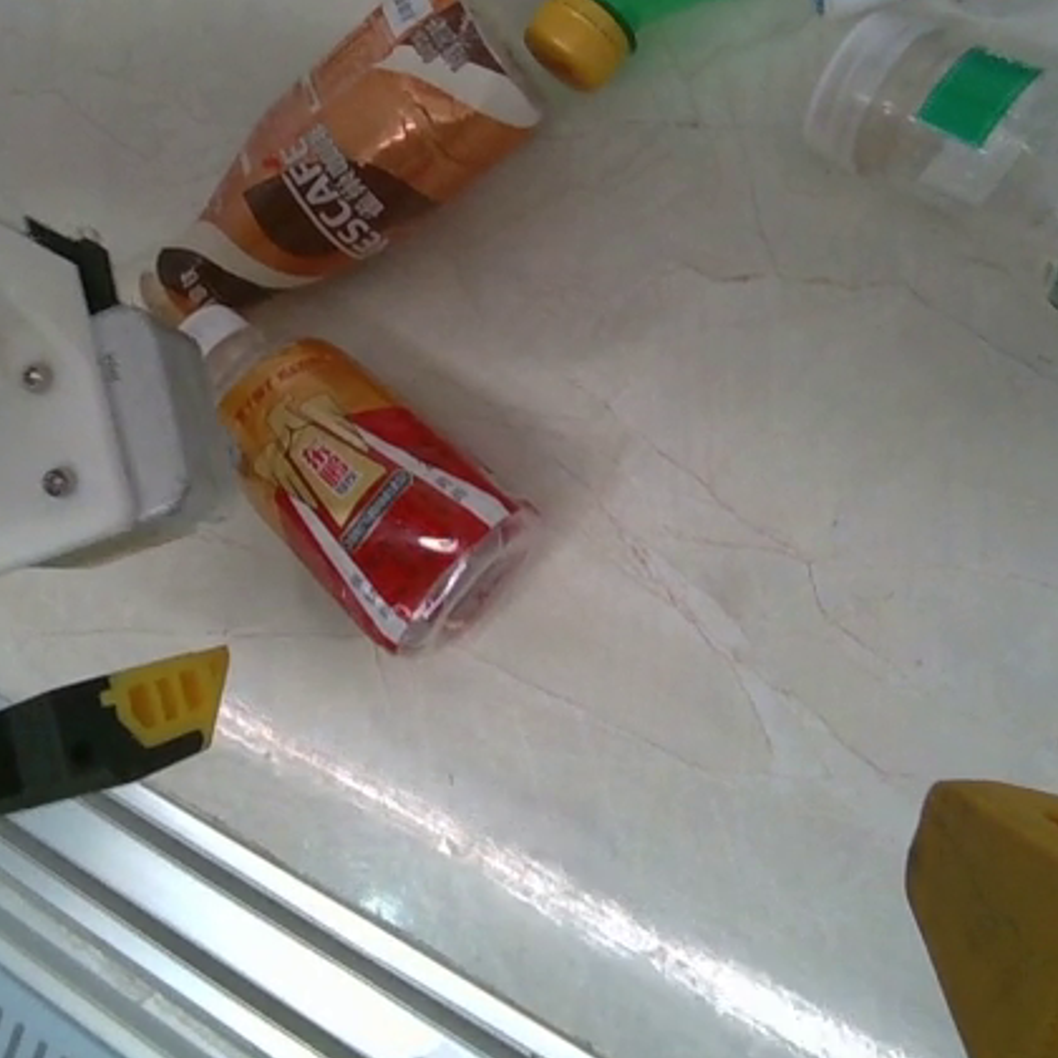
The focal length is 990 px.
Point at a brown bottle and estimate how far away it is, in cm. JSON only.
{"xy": [364, 114], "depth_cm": 29.4}
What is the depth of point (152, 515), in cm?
17.5
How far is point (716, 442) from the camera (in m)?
0.303
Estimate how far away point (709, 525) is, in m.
0.301
